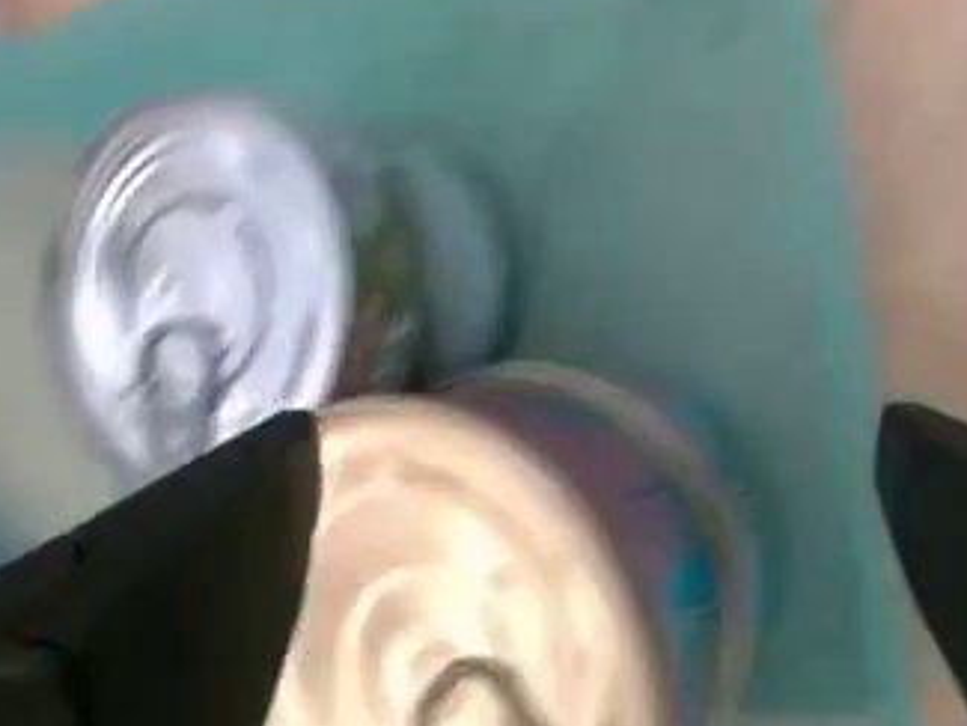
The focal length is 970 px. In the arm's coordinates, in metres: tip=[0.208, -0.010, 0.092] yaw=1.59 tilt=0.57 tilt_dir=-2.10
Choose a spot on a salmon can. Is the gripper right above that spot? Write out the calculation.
Salmon can: at (239, 302)
Going straight down, the gripper lands at: (807, 328)
Error right in the image ≈ -0.099 m
Error up in the image ≈ 0.008 m
Image right, in the arm's axes = (cos(yaw), sin(yaw)) = (cos(1.59), sin(1.59)) = (-0.019, 1.000)
Image up, in the arm's axes = (-sin(yaw), cos(yaw)) = (-1.000, -0.019)
Move = error right * image right + error up * image up = -0.099 * (-0.019, 1.000) + 0.008 * (-1.000, -0.019) = (-0.006, -0.099) m
Target = tip + move = (0.208, -0.010) + (-0.006, -0.099) = (0.202, -0.109) m
Length of the move = sqrt((-0.006)^2 + (-0.099)^2) = 0.099 m
Lined up (within 0.02 m)? 0.099 >= 0.02, so no
